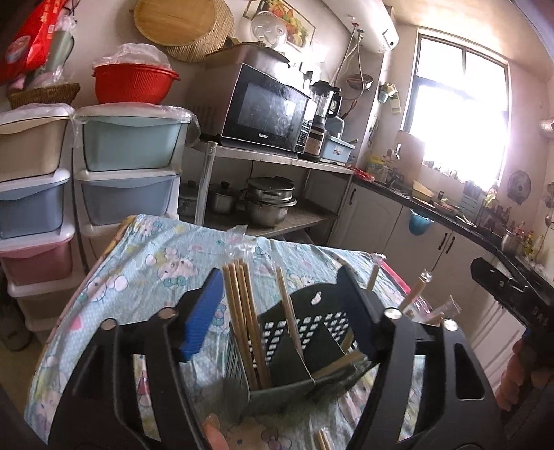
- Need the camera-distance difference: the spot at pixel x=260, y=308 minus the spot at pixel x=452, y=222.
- Around -70 centimeters.
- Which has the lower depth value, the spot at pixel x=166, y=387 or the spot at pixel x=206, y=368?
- The spot at pixel x=166, y=387.
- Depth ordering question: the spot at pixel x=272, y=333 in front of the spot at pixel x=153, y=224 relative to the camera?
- Yes.
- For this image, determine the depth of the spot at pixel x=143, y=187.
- Around 50 centimeters.
